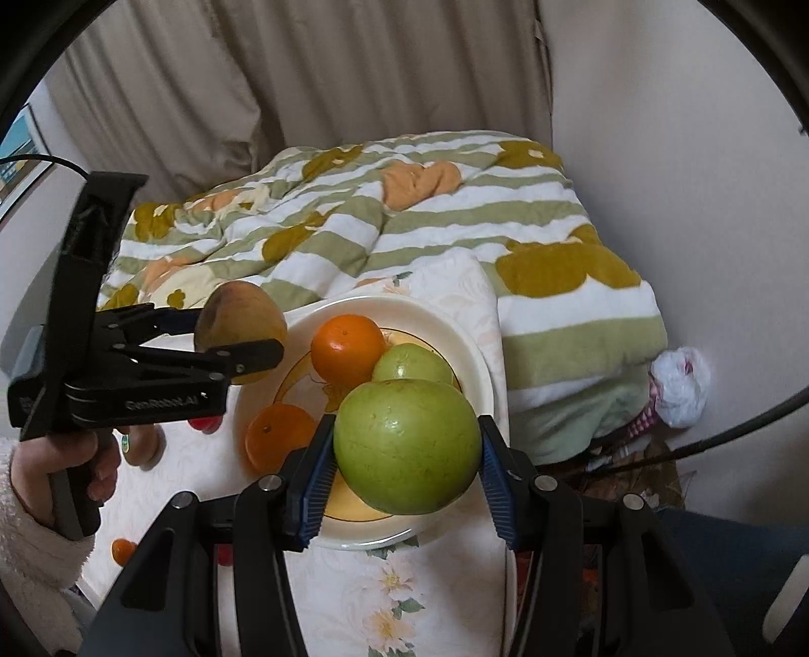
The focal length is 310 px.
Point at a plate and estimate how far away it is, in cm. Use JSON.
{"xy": [476, 354], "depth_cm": 21.2}
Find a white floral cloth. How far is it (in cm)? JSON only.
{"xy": [385, 597], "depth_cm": 16.1}
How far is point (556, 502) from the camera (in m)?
0.064
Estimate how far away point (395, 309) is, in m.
0.257
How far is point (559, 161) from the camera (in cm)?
75.0
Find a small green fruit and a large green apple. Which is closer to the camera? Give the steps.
Small green fruit: at (412, 364), depth ≈ 19.5 cm
Large green apple: at (407, 445), depth ≈ 8.6 cm
Compare the depths: 8.6 < 19.5
Answer: large green apple
